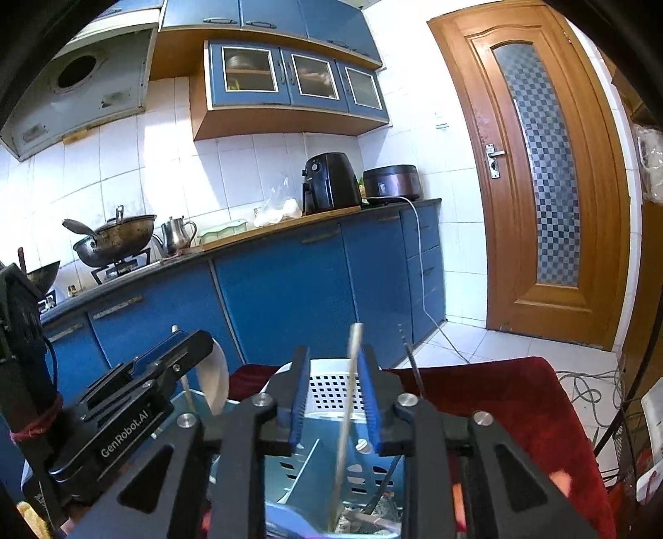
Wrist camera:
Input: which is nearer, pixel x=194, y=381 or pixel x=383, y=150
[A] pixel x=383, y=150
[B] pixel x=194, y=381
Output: B
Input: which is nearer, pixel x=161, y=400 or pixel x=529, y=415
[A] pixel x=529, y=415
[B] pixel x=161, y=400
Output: B
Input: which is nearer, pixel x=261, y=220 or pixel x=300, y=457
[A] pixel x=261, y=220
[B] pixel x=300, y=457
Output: B
